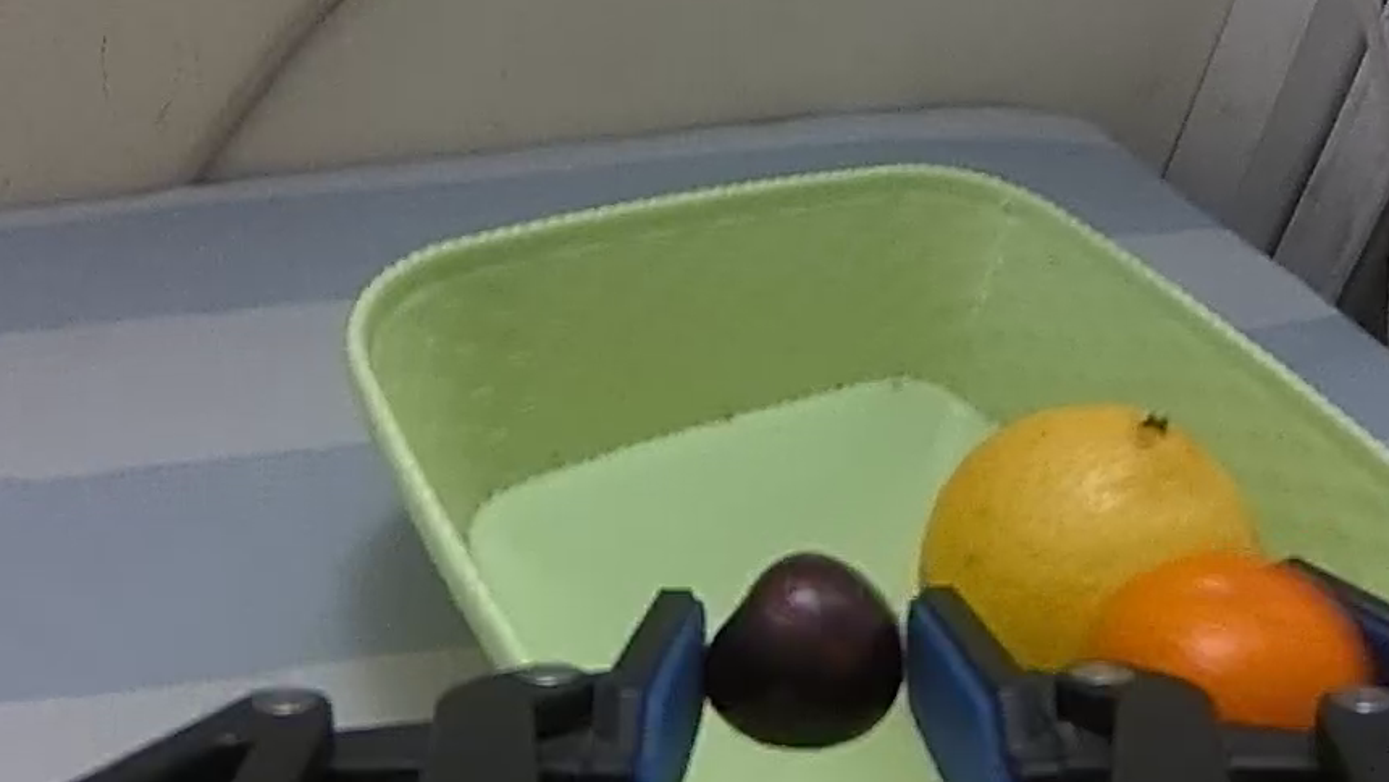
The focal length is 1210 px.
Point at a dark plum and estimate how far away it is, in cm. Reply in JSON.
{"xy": [808, 653], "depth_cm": 13.6}
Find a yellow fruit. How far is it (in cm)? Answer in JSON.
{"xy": [1095, 493], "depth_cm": 19.0}
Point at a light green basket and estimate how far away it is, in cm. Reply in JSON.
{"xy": [611, 404], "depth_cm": 25.2}
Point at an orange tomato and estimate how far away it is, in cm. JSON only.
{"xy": [1247, 630], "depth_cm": 14.8}
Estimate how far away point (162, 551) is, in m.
0.21
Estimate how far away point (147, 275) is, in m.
0.28
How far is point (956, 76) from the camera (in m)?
0.46
